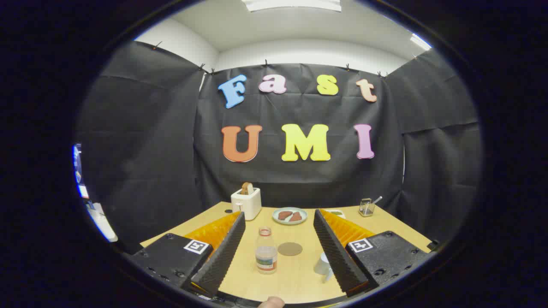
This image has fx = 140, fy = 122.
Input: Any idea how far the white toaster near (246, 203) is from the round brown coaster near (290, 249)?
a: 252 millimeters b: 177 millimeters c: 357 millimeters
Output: c
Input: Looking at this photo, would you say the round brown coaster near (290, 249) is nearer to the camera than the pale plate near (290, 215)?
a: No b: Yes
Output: b
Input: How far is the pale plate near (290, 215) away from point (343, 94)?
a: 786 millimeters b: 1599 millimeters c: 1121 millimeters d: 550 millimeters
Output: c
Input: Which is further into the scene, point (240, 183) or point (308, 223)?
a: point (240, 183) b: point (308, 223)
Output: a
